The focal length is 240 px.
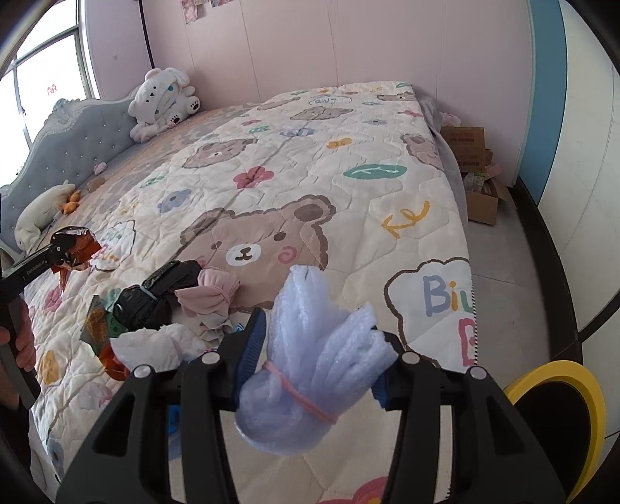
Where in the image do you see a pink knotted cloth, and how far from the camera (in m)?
(209,296), 0.201 m

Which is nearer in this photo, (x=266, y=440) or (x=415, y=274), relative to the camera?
(x=266, y=440)

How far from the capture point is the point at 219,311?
207 millimetres

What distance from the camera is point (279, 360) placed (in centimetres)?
8.1

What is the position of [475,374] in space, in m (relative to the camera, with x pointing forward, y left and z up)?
(0.062, -0.059, -0.044)

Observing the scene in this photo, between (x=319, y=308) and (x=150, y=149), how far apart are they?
1.591 metres

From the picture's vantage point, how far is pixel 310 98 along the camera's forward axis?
106.4 cm

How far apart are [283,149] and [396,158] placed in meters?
0.269

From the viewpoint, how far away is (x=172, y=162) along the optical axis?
66.3 cm

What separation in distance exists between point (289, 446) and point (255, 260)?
21.3 centimetres

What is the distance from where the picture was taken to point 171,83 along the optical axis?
1.301 meters

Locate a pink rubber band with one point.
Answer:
(298, 396)

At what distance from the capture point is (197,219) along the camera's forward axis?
356mm

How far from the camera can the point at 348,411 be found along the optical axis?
14.5 cm

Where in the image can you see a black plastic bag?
(155,295)

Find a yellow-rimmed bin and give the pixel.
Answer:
(558,403)

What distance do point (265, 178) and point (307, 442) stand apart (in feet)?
1.384

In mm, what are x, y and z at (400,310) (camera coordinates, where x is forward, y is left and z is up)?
(201, -81, -53)

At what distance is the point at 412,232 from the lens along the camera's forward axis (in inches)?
10.52

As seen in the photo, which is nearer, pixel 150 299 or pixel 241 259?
pixel 150 299

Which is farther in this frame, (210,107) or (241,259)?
(210,107)
